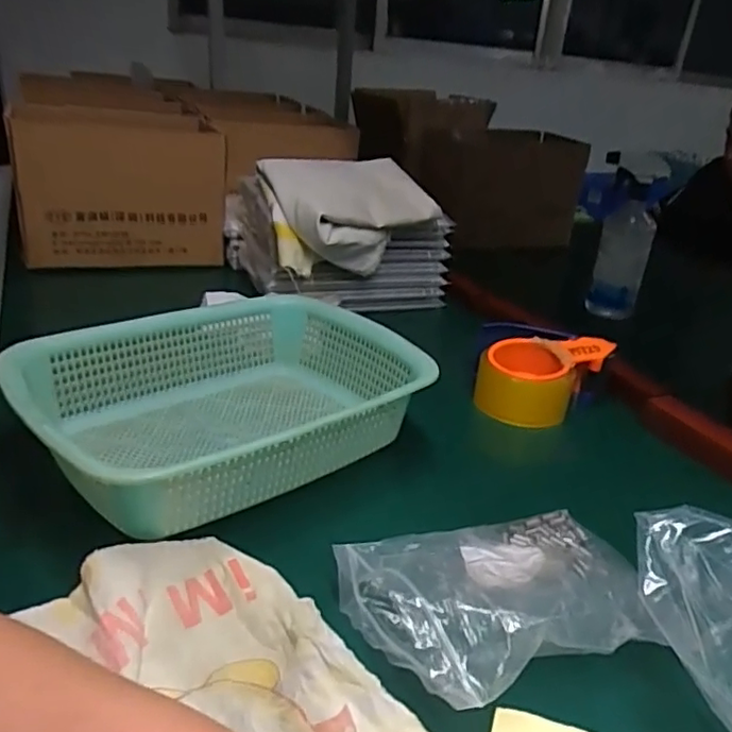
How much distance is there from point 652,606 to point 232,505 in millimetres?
274

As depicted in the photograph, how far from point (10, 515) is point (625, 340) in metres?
1.730

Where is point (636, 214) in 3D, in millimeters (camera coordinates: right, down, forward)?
(355, -199, 834)

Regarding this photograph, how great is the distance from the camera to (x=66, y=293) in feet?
2.994

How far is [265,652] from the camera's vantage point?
352 millimetres

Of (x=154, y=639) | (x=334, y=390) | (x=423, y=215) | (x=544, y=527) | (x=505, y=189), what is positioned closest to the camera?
(x=154, y=639)

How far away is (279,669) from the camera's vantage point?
0.344 m

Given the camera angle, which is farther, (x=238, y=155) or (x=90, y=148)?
(x=238, y=155)

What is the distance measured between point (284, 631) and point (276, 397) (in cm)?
27.9

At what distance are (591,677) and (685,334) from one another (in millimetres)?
1650

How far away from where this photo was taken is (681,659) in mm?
346

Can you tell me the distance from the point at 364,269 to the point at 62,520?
18.04 inches

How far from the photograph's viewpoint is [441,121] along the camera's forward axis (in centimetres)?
133.4

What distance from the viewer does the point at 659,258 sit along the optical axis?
188.2 cm

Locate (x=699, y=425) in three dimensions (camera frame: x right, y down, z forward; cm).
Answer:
(32.0, 5.7, 60.2)

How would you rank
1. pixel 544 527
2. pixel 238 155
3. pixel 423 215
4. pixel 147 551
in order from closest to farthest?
pixel 147 551 → pixel 544 527 → pixel 423 215 → pixel 238 155

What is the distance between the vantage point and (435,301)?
0.887 m

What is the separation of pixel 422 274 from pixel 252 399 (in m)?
0.358

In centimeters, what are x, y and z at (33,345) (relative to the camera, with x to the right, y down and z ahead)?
(-25.6, -1.5, 49.9)

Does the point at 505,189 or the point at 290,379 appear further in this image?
the point at 505,189

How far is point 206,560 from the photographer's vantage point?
404 millimetres

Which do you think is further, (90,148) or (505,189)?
(505,189)

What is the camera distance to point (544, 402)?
0.619 metres
